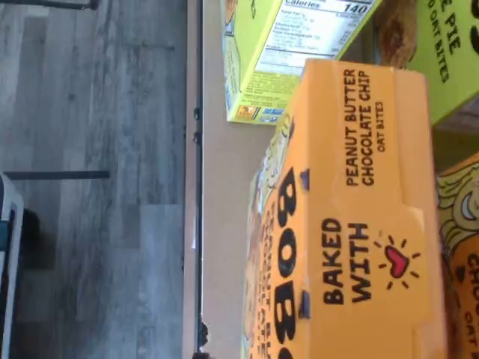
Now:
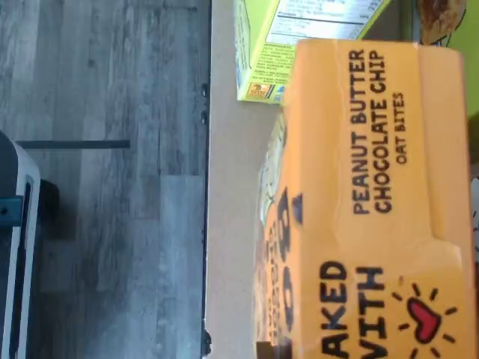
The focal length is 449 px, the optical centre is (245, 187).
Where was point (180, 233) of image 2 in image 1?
[160, 261]
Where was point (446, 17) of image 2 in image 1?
[402, 52]
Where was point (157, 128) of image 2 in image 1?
[137, 159]
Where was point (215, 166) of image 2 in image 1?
[209, 178]
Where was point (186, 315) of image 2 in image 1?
[166, 343]
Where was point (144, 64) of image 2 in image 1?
[124, 98]
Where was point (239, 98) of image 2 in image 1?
[228, 119]
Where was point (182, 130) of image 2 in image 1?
[162, 161]
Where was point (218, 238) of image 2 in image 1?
[213, 241]
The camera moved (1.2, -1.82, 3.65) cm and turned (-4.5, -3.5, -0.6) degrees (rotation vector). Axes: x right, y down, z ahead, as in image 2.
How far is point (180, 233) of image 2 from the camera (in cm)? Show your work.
Match in image 1: (160, 261)
Lens distortion: small
Corrected for the turn = (160, 261) rotated by (4.5, 3.5, 0.6) degrees = (188, 224)
Parallax in y = 224 - 233 = -9 px, too small to triangulate
Depth ≈ 96.4 cm
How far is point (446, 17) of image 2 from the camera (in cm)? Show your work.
Match in image 1: (402, 52)
Lens distortion: small
Corrected for the turn = (402, 52) rotated by (4.5, 3.5, 0.6) degrees = (440, 11)
Parallax in x = 440 - 446 = -6 px, too small to triangulate
Depth ≈ 24.4 cm
